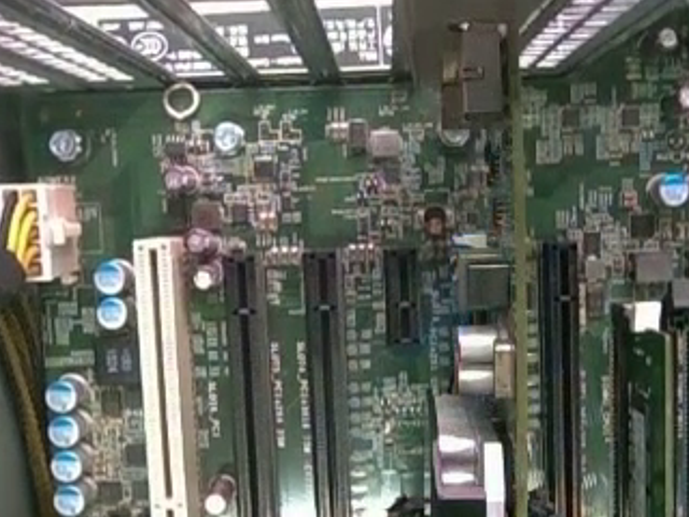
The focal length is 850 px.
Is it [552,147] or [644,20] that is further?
[552,147]

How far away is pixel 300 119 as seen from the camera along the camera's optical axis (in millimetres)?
223

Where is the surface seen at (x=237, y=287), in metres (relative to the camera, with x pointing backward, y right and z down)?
(-0.222, -0.027, 0.008)

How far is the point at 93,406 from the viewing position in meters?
0.228

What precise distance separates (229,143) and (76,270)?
0.167ft

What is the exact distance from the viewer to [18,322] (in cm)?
22.1

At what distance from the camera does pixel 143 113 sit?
0.738 feet

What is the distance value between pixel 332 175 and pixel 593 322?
7.9 centimetres

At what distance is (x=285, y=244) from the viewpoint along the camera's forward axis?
22.5 centimetres

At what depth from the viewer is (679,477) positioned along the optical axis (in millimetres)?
221

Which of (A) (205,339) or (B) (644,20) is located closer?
(B) (644,20)

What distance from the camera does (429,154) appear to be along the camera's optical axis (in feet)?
0.727

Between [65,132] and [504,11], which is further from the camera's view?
[65,132]

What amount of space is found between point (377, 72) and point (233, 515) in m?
0.122

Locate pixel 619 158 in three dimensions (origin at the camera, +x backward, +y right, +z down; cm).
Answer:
(-21.9, 7.3, -2.6)

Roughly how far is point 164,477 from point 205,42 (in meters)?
0.111

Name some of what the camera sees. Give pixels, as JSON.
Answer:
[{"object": "gpu", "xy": [476, 462]}]

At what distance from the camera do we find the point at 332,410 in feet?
0.742
